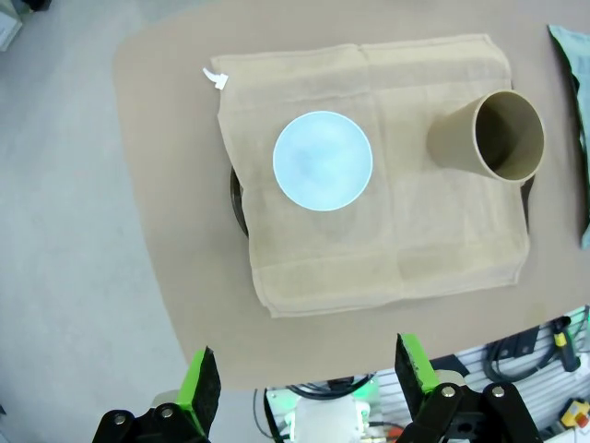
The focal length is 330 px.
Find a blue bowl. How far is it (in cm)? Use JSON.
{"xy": [322, 159], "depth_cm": 38.9}
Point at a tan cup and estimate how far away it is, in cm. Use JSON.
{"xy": [499, 137], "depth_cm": 32.3}
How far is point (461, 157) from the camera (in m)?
0.296
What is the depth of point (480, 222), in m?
0.422
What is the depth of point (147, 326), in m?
1.462
